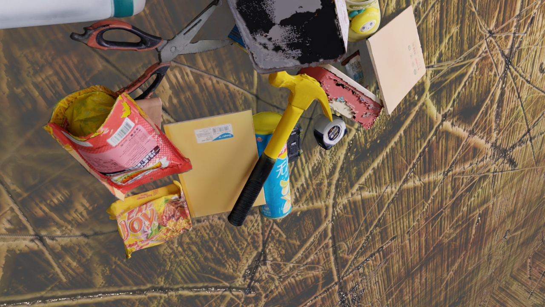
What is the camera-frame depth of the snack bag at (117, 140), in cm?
55.0
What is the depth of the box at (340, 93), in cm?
73.0
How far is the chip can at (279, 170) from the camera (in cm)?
74.7
